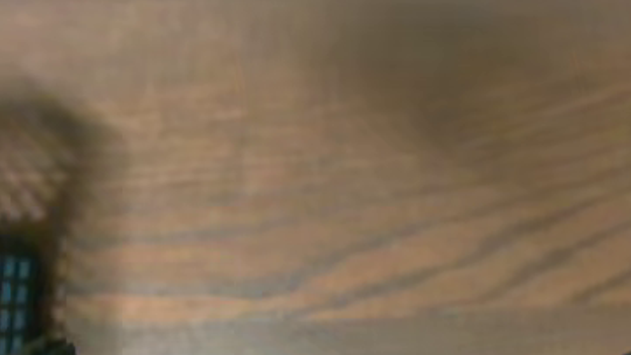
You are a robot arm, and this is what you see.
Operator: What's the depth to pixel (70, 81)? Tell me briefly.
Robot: 336 mm or so.
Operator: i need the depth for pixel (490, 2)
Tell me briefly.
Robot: Close to 333 mm.
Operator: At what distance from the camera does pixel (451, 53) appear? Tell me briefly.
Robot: Roughly 328 mm from the viewpoint.
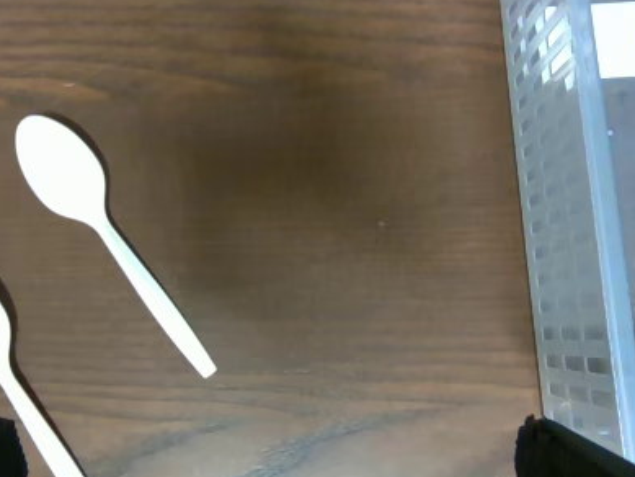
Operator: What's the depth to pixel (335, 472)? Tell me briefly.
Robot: 268 mm or so.
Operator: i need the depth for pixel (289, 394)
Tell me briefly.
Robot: Close to 274 mm.
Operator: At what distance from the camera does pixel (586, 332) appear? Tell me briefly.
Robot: Roughly 228 mm from the viewpoint.
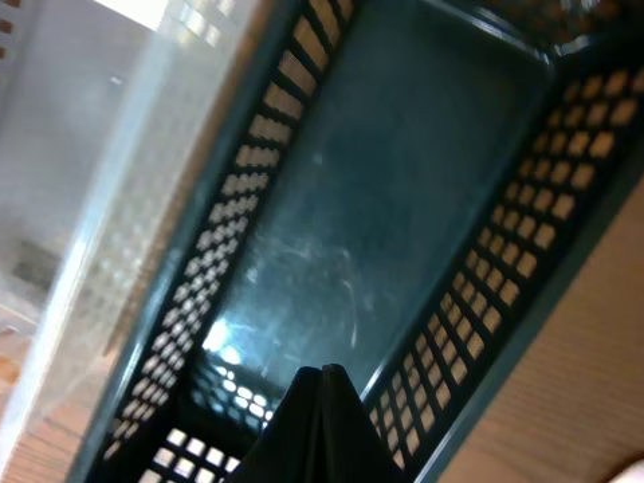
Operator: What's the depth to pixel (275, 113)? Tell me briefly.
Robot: 175 mm or so.
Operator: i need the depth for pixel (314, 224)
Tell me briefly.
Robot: Close to 231 mm.
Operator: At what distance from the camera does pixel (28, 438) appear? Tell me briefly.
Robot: Roughly 282 mm from the viewpoint.
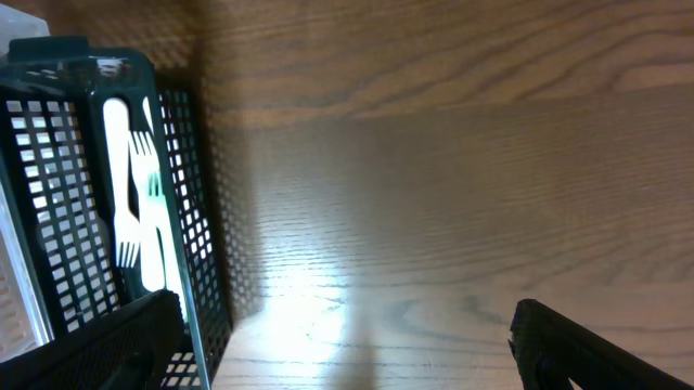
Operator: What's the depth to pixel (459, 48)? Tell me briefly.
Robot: 294 mm or so.
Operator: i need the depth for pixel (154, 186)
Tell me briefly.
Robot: Close to 326 mm.
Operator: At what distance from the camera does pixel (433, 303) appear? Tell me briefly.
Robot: Roughly 348 mm from the viewpoint.
